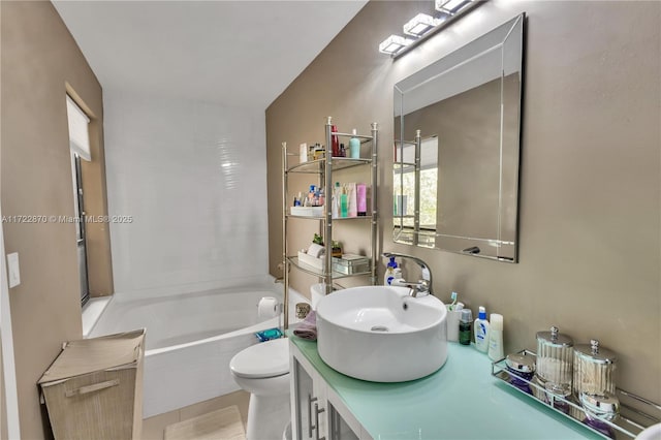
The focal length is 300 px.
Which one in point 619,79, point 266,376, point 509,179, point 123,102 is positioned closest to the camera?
point 619,79

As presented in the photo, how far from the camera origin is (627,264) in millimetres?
775

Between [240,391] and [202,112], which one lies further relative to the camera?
[202,112]

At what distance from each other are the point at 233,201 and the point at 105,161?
123 cm

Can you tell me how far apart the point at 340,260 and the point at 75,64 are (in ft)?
7.27

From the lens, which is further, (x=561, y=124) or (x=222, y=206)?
(x=222, y=206)

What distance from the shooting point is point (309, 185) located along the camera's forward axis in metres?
2.45

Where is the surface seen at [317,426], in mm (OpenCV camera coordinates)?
(-44, 703, 1022)

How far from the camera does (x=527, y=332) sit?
102 cm

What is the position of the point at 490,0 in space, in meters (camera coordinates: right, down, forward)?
(0.58, -0.80, 1.09)

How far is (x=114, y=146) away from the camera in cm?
288

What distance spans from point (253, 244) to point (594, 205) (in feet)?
10.5

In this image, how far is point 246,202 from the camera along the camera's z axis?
11.5 ft

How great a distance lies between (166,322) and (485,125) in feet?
10.8

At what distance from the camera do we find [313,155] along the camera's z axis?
6.18ft

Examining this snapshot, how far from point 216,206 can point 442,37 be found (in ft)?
9.14

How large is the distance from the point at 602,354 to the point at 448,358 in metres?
0.43

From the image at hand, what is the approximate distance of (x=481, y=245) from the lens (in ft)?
3.80

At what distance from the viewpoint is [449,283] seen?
1.30 meters

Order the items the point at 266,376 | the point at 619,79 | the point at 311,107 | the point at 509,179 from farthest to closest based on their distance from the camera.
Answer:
the point at 311,107 > the point at 266,376 > the point at 509,179 > the point at 619,79

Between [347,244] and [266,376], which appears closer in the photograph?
[266,376]

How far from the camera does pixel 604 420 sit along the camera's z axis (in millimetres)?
717

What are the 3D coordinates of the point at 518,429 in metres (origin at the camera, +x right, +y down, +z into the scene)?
(0.46, 0.51, 0.74)
